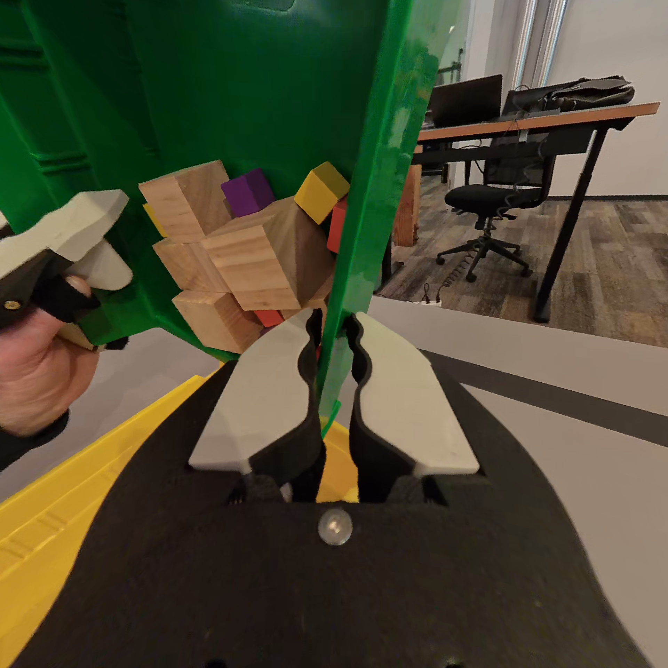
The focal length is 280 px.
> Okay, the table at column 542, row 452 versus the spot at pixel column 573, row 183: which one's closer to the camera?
table at column 542, row 452
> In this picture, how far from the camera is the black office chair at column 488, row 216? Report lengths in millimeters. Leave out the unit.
1894
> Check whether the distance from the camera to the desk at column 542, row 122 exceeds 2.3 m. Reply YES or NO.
NO
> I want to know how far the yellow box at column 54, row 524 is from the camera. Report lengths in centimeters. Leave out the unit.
23.6
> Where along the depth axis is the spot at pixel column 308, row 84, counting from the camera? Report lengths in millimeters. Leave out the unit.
135
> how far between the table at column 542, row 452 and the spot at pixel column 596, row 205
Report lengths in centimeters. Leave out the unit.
429.9
